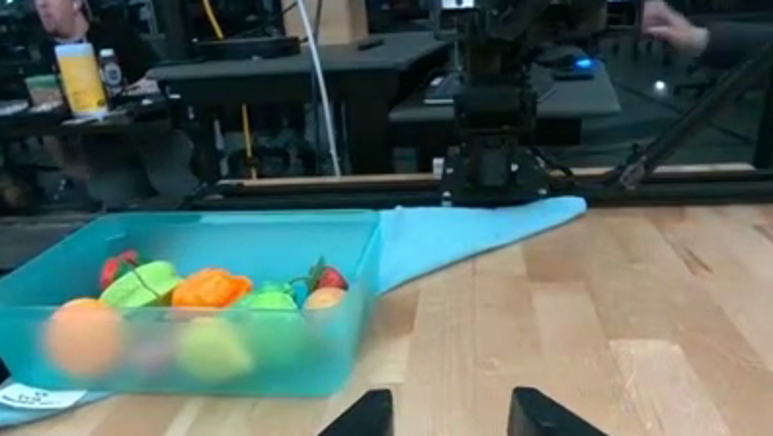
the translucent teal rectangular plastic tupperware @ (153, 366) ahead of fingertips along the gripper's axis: 0.27 meters
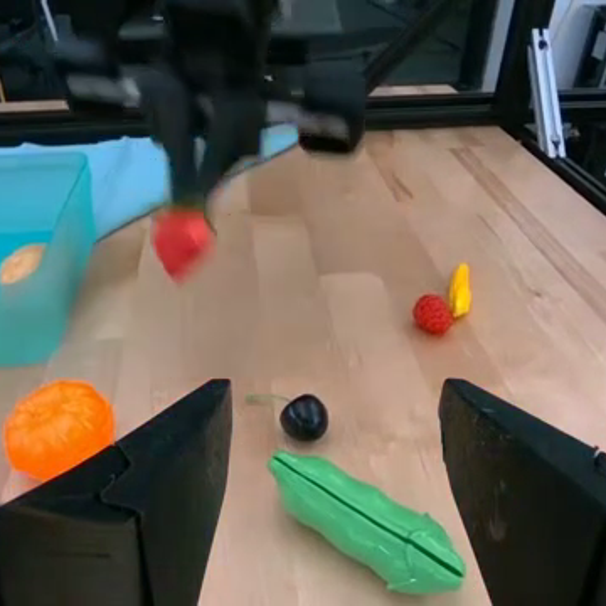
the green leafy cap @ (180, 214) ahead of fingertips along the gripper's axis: 0.20 meters
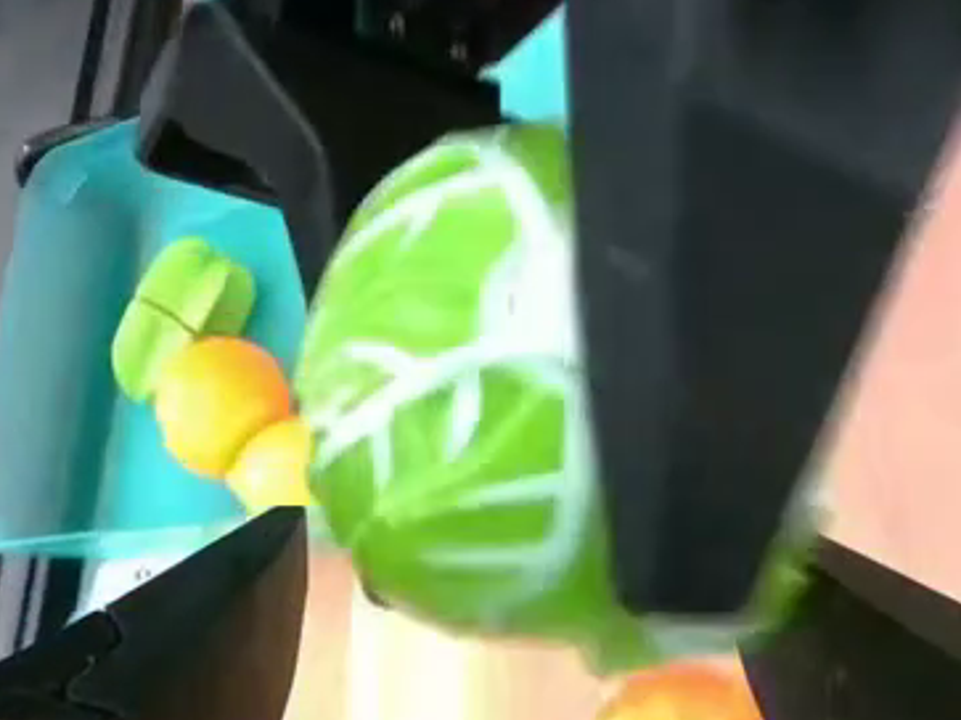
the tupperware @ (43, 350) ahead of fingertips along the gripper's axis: 0.26 meters
